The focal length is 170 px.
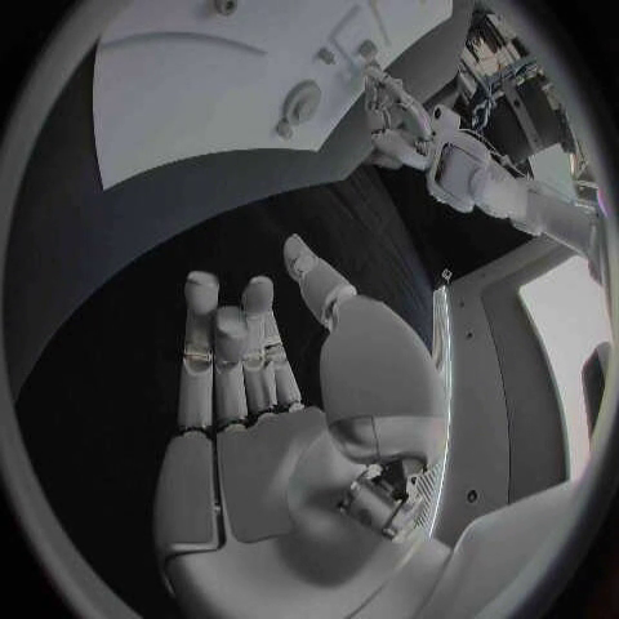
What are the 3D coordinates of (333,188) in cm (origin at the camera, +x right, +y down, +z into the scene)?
(23.9, -80.5, 131.6)

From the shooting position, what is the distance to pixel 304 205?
3.498 ft

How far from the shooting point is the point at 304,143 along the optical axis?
282 millimetres

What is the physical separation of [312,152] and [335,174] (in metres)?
0.284

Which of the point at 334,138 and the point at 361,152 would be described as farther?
the point at 361,152

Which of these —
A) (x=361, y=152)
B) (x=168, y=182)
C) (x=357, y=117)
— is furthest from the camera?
(x=361, y=152)

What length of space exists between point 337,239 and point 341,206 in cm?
30.7

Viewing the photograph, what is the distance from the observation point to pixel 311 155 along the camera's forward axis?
345mm

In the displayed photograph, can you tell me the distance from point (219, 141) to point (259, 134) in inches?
2.49

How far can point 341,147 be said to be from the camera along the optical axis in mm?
404

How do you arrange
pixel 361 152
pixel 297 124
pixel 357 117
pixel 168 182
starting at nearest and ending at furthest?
pixel 168 182
pixel 297 124
pixel 357 117
pixel 361 152

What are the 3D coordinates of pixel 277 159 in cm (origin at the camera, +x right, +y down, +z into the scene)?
(-5.1, -22.4, 27.6)

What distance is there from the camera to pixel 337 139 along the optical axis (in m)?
0.351

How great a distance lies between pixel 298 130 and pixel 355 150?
0.357m

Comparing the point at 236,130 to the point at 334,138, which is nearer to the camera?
the point at 236,130

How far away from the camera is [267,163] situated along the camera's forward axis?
0.872 feet

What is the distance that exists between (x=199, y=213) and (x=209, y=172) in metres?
0.071

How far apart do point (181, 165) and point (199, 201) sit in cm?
7.6

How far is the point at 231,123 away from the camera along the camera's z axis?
0.143 meters

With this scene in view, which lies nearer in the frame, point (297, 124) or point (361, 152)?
point (297, 124)

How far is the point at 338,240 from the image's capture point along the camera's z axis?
1219 millimetres

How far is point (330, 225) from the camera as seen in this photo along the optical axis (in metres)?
1.193

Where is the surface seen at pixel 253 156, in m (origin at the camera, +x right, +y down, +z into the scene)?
(-0.082, -0.192, 0.226)
